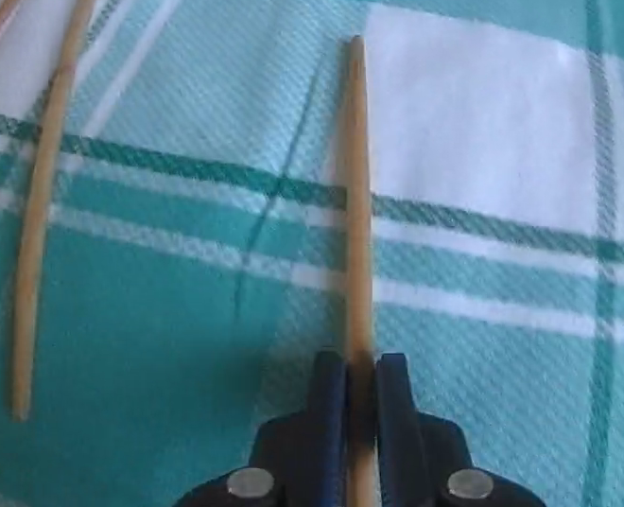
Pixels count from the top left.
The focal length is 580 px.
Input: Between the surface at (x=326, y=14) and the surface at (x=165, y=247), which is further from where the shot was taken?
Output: the surface at (x=326, y=14)
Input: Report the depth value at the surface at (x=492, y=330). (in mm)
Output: 133 mm
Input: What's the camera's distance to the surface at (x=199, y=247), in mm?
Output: 143 mm
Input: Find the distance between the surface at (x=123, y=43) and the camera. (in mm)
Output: 177 mm
